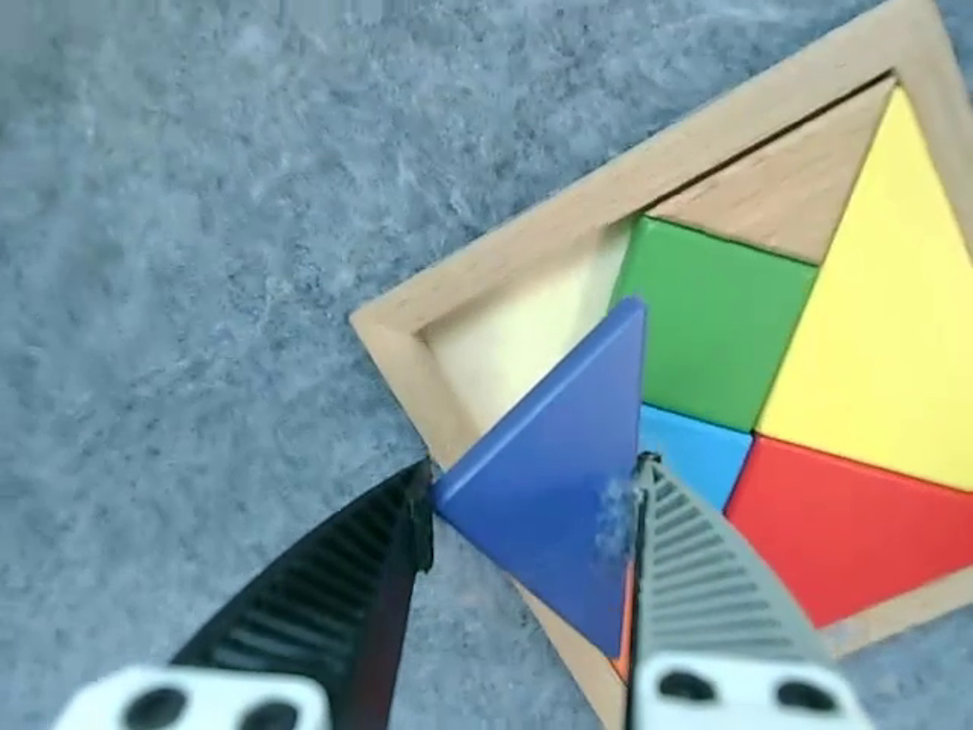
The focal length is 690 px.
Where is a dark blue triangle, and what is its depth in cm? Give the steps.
Location: (558, 510)
Opposite edges: (455, 463), (630, 478)
Size in pixels = sqrt((630 - 455)**2 + (478 - 463)**2) = 176 px
Physical size ~ 3.2 cm
Depth = focal length * physical size / size in pixels = 690 * 3.2 / 176 = 12.5 cm
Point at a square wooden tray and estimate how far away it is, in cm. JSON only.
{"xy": [608, 204], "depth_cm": 13.1}
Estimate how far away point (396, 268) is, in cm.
14.7
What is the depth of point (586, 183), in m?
0.13
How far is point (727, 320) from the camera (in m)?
0.13
